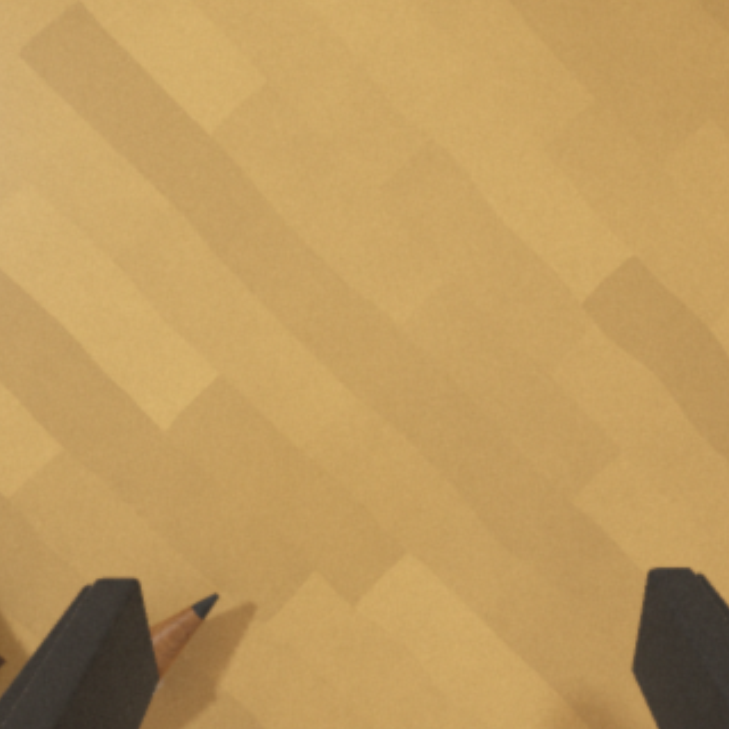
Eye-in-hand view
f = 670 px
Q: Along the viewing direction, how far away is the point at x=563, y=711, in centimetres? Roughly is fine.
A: 20 centimetres
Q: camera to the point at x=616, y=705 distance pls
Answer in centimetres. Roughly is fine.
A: 20 centimetres
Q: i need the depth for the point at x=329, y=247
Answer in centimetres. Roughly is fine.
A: 20 centimetres
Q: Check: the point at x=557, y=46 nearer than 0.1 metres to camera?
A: No
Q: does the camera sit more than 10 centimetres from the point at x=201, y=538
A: Yes
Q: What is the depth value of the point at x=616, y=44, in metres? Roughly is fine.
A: 0.21 metres
